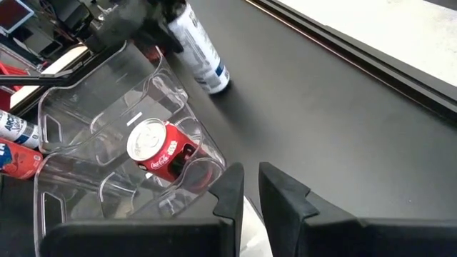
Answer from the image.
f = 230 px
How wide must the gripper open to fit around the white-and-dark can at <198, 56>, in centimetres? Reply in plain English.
From the image, the width of the white-and-dark can at <198, 56> is estimated at 5.3 cm.

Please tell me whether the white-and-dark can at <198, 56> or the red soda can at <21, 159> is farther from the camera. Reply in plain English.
Of the white-and-dark can at <198, 56> and the red soda can at <21, 159>, the camera is farther from the red soda can.

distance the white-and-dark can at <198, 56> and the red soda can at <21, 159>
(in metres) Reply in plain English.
A string stretched from the white-and-dark can at <198, 56> to the red soda can at <21, 159> would measure 0.457 m.

